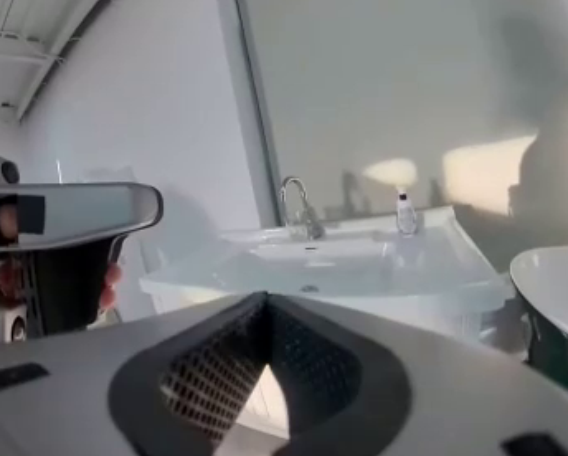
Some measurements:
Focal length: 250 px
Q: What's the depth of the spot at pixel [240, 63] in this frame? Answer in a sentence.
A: In this image, the depth of the spot at pixel [240, 63] is roughly 97.1 cm.
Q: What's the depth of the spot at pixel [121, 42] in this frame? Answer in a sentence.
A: In this image, the depth of the spot at pixel [121, 42] is roughly 114.1 cm.
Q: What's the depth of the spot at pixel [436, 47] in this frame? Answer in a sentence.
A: In this image, the depth of the spot at pixel [436, 47] is roughly 70.0 cm.
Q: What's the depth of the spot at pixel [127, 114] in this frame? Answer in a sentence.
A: In this image, the depth of the spot at pixel [127, 114] is roughly 126.7 cm.
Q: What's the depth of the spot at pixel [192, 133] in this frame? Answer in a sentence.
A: In this image, the depth of the spot at pixel [192, 133] is roughly 108.9 cm.
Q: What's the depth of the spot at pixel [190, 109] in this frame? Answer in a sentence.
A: In this image, the depth of the spot at pixel [190, 109] is roughly 105.6 cm.
